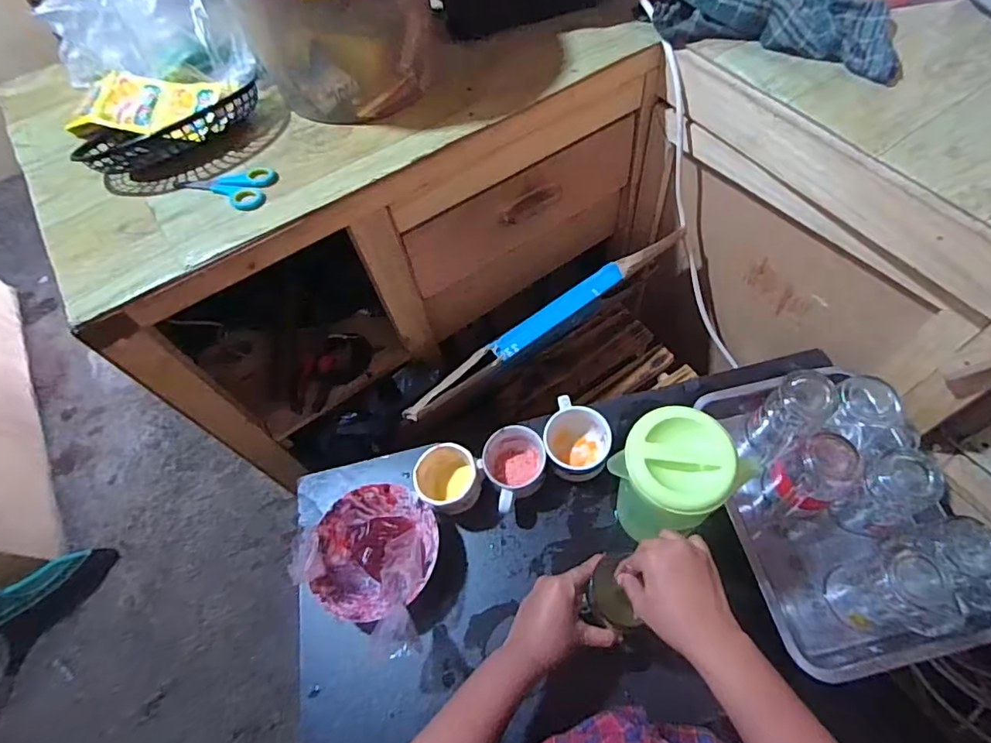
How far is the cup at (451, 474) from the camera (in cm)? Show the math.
Opposite edges: (447, 442), (447, 514)
True size ≈ 9.1 cm
Size in the image = 514 - 442 = 72 px
Focal length ≈ 530 px
Depth = focal length * true size / size in the image = 530 * 9.1 / 72 = 67.0 cm
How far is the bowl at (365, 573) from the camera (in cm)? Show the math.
Opposite edges: (388, 482), (388, 642)
True size ≈ 18.6 cm
Size in the image = 642 - 482 = 160 px
Depth = focal length * true size / size in the image = 530 * 18.6 / 160 = 61.6 cm
